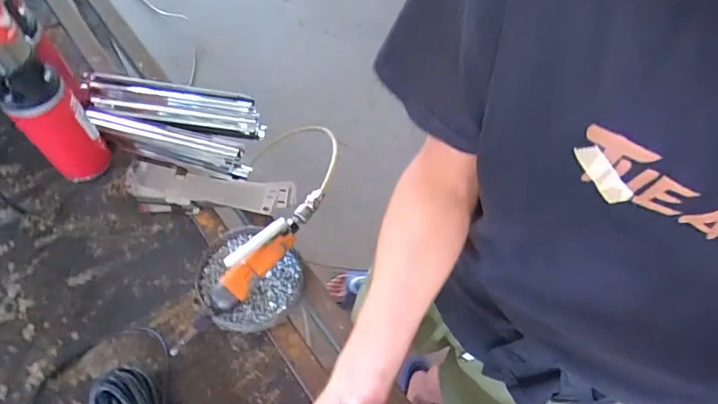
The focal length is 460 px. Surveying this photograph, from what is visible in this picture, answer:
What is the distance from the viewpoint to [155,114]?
2.522ft

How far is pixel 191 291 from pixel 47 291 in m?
0.19

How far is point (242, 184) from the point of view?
713mm

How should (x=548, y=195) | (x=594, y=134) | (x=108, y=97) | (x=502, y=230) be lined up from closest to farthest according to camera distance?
(x=594, y=134) < (x=548, y=195) < (x=502, y=230) < (x=108, y=97)

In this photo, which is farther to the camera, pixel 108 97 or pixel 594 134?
pixel 108 97

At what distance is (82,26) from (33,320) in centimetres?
59.0

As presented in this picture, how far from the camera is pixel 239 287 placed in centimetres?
58.1

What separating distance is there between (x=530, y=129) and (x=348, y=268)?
134.7 centimetres

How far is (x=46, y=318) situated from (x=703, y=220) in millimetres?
724

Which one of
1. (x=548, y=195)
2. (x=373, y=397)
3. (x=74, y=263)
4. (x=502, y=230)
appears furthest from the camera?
(x=74, y=263)

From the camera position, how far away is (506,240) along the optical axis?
412 millimetres

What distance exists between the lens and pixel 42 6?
0.89 metres

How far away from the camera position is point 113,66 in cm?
83.4

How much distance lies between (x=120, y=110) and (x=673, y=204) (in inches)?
31.06

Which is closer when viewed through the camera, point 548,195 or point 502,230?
point 548,195

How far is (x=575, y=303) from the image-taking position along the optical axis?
0.39m

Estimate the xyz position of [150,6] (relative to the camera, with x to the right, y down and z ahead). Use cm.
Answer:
(-102.2, -95.9, 222.7)

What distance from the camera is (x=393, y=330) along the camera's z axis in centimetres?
46.7

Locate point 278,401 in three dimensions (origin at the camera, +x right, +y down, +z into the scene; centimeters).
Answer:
(-10.4, 25.8, 59.0)

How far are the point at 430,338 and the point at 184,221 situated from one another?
16.61 inches

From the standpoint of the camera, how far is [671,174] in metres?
0.24

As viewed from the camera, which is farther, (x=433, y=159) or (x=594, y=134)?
(x=433, y=159)

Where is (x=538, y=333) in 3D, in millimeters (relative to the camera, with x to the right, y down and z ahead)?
(183, 134, 464)
